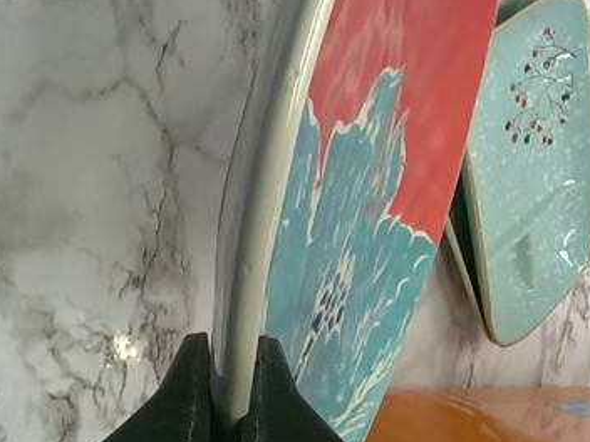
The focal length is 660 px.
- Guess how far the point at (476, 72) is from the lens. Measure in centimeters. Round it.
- Approximately 26 cm.
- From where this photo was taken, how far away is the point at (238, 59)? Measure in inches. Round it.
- I'd say 13 in.
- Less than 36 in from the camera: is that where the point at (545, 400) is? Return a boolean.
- True
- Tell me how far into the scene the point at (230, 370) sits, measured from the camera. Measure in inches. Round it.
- About 4 in.
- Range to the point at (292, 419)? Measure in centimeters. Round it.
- The point at (292, 419) sits about 9 cm away.
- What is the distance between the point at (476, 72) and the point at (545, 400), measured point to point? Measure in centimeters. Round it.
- Just about 29 cm.
